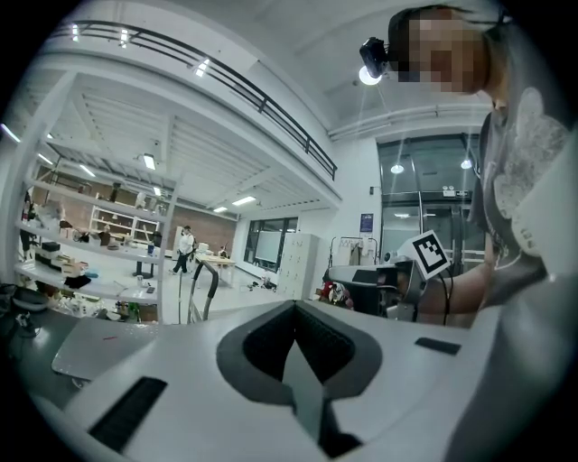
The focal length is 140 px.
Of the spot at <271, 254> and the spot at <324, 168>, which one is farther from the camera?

The spot at <271, 254>

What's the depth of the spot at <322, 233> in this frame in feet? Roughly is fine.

12 ft

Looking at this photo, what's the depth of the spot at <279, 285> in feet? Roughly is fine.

12 ft

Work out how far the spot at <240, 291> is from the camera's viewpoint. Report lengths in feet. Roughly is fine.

11 ft

